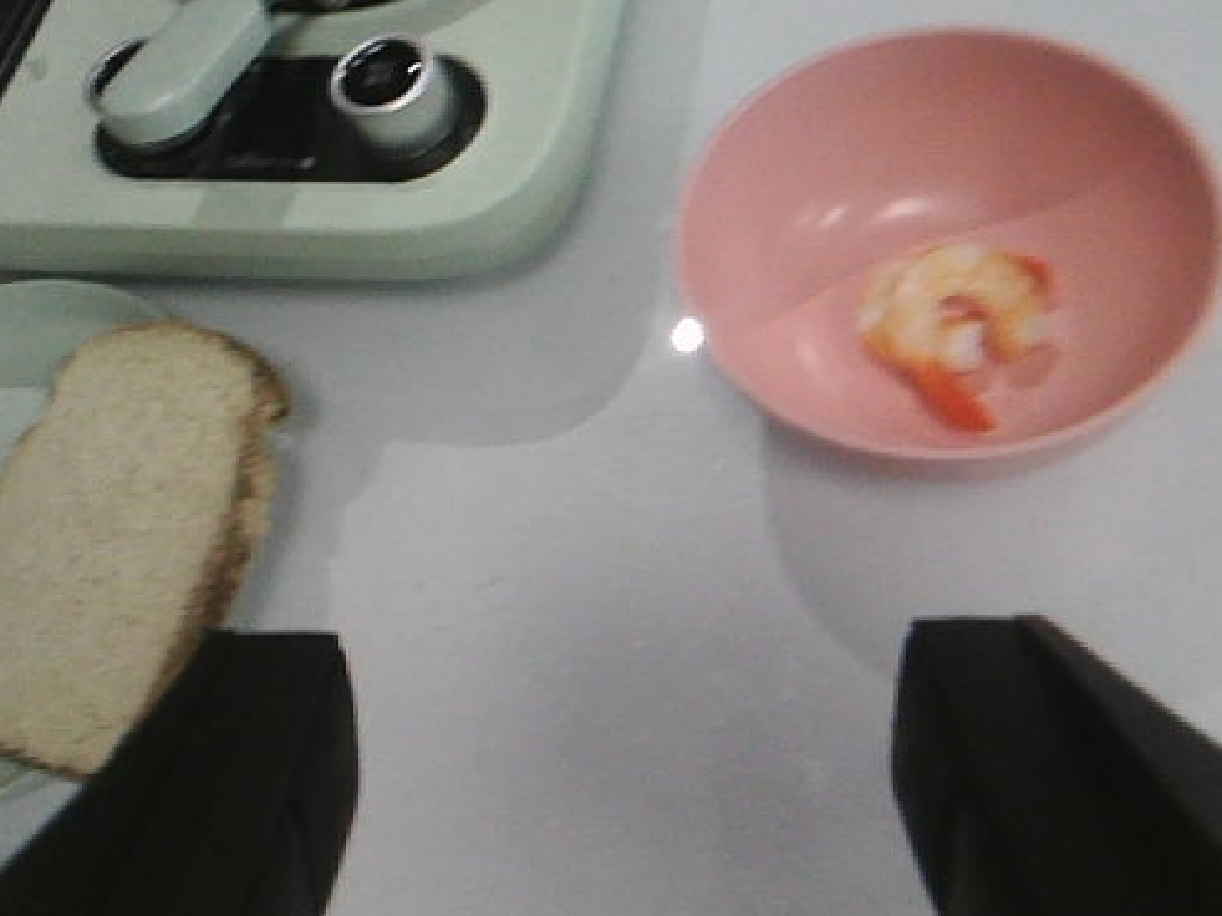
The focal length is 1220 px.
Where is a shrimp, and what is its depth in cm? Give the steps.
Pixel: (949, 309)
Opposite edges: (879, 270), (1020, 358)
Apparent size = √((1020 − 879)² + (358 − 270)²) = 166 px
True size ≈ 4.7 cm
Distance = focal length × true size / apparent size = 1220 × 4.7 / 166 = 34.5 cm
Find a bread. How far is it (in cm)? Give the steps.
Pixel: (120, 528)
Opposite edges: (4, 753), (220, 335)
Apparent size = √((220 − 4)² + (753 − 335)²) = 471 px
True size ≈ 12.9 cm
Distance = focal length × true size / apparent size = 1220 × 12.9 / 471 = 33.4 cm
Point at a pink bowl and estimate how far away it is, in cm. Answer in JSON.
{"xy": [889, 148], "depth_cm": 35.0}
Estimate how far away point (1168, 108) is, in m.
0.301
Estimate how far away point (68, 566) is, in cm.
35.1
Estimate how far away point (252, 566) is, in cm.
37.4
